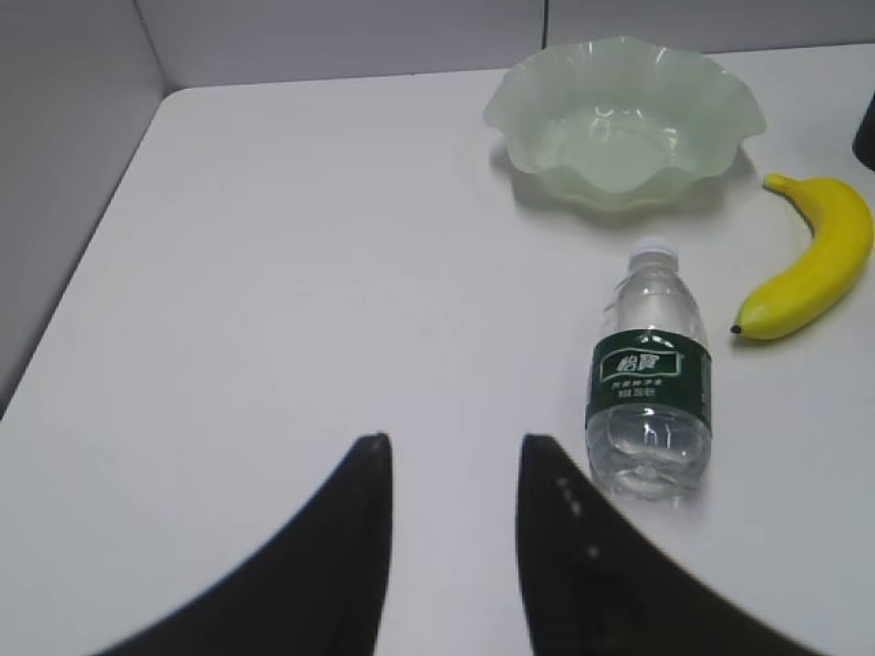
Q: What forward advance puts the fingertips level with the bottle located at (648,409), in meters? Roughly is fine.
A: 0.21 meters.
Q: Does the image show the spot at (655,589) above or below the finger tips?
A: Below.
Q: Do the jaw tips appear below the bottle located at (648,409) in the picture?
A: Yes.
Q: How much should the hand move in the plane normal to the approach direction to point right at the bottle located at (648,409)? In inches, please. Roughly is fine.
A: 4 inches right, 4 inches down.
